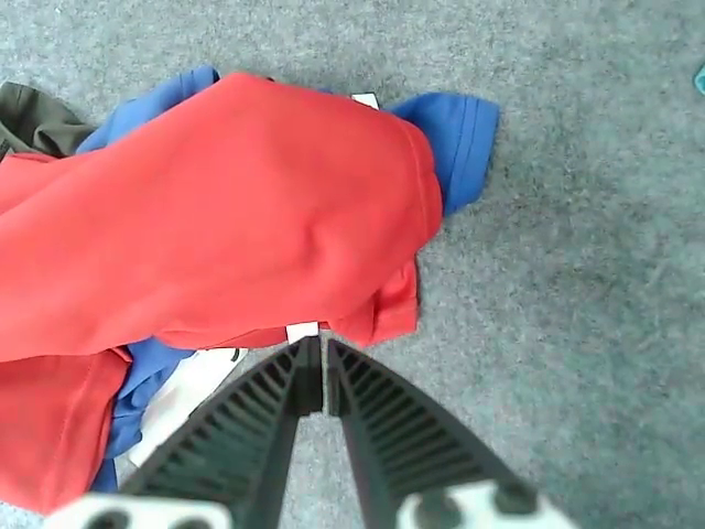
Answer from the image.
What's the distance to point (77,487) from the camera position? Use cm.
The depth is 24cm.
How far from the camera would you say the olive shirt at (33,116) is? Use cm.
That's 31cm.
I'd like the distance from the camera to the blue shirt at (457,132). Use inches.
Roughly 11in from the viewpoint.
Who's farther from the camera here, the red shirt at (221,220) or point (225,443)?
Probably the red shirt at (221,220).
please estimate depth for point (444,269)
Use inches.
Around 11in.
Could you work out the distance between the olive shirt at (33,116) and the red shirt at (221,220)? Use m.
The distance is about 0.20m.
